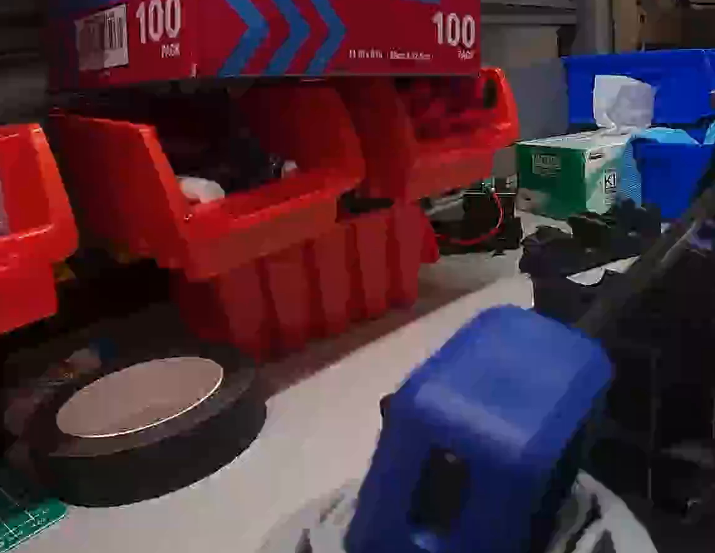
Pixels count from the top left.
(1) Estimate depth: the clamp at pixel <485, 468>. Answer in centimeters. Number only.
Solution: 7.7
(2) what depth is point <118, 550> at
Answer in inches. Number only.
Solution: 9.0
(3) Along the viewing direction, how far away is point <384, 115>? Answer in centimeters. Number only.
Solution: 34.0
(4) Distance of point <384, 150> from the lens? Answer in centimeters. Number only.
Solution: 35.2
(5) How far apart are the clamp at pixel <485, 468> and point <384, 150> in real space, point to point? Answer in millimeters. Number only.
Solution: 292
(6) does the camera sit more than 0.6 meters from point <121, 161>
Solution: no
